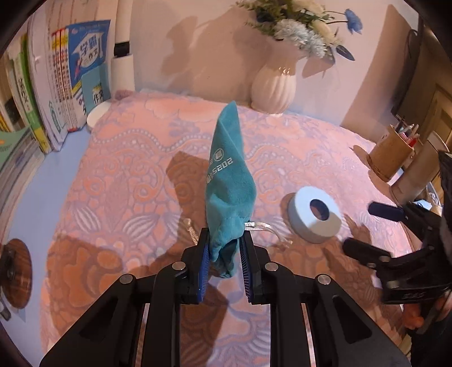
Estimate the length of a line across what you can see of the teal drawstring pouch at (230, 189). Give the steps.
Actual size: about 3.6 cm
Edge pixels: (206, 187), (256, 192)
Size in pixels = sqrt((256 - 206)^2 + (192 - 187)^2) = 50 px
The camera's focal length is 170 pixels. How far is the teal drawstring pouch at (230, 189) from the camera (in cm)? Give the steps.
Distance = focal length * actual size / size in pixels = 170 * 3.6 / 50 = 12.2 cm
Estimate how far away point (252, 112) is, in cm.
31.8
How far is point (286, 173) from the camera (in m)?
0.22
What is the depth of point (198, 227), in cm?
15.0
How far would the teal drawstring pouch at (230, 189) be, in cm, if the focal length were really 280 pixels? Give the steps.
Distance = focal length * actual size / size in pixels = 280 * 3.6 / 50 = 20.2 cm
